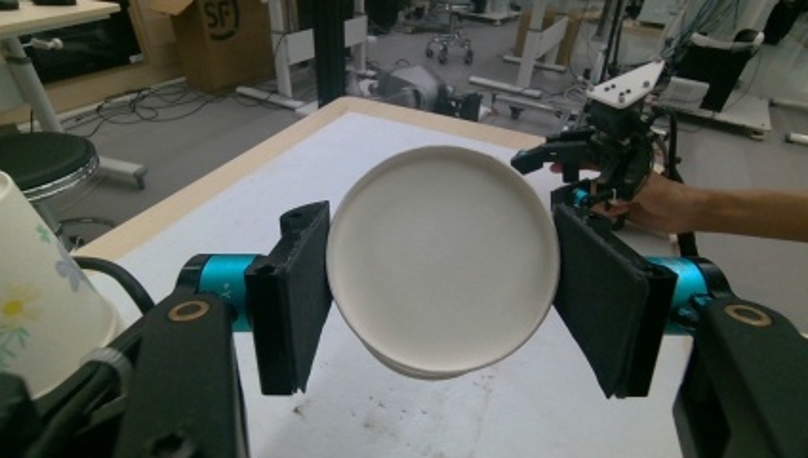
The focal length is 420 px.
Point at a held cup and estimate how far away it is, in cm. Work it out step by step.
Pixel: (443, 262)
Opposite edges: (336, 302), (550, 217)
Size in the image = √((550 − 336)² + (302 − 217)²) = 230 px
Physical size ≈ 4.8 cm
Depth = focal length × physical size ÷ size in the image = 420 × 4.8 ÷ 230 = 8.8 cm
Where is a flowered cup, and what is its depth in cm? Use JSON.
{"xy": [33, 294], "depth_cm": 16.1}
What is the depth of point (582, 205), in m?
0.372
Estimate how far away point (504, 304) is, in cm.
8.4
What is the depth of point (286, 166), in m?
0.553
